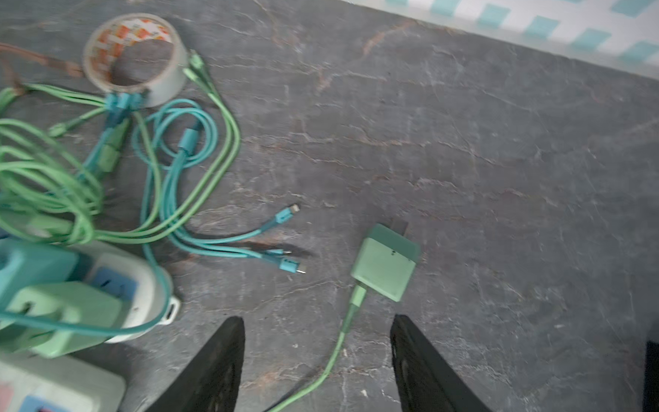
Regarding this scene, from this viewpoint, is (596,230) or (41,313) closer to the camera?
(41,313)

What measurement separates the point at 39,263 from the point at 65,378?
81 millimetres

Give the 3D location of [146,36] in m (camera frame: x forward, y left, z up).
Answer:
(0.260, 0.203, 0.174)

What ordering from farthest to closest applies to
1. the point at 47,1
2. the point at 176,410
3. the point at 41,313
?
the point at 47,1 > the point at 41,313 > the point at 176,410

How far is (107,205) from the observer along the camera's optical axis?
22.2 centimetres

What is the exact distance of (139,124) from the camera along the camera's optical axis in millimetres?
241

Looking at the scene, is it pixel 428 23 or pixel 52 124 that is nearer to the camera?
pixel 52 124

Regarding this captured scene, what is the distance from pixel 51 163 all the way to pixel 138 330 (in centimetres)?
10.5

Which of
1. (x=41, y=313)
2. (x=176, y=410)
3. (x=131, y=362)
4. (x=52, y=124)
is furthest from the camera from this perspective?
(x=52, y=124)

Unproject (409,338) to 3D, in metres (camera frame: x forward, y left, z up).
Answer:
(0.082, -0.025, -0.039)

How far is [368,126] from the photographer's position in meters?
0.26

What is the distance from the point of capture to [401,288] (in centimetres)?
20.2

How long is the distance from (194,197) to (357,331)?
184 mm

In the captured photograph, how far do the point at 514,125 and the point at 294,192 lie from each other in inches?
9.49

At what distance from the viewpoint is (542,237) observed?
247 mm

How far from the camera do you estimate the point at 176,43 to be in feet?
0.78

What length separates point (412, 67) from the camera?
27.9 cm

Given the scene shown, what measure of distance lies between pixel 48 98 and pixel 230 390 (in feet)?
1.13

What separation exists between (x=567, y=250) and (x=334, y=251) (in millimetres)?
218

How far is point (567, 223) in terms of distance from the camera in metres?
0.25

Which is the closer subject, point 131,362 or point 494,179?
point 131,362

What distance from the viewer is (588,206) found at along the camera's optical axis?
0.26 meters

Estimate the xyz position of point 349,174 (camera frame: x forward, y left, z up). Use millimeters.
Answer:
(246, -19, 29)
